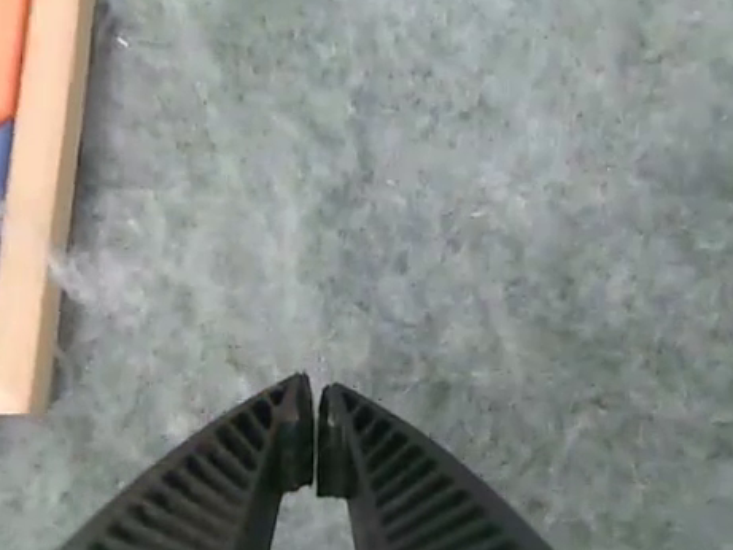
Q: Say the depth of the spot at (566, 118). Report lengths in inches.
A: 6.3
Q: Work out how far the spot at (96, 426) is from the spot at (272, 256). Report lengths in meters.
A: 0.050
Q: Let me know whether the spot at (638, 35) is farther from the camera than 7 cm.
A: yep
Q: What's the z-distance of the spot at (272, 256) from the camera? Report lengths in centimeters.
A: 15.2
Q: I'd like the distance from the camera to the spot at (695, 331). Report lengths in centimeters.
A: 15.4
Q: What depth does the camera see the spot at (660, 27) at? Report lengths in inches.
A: 6.5
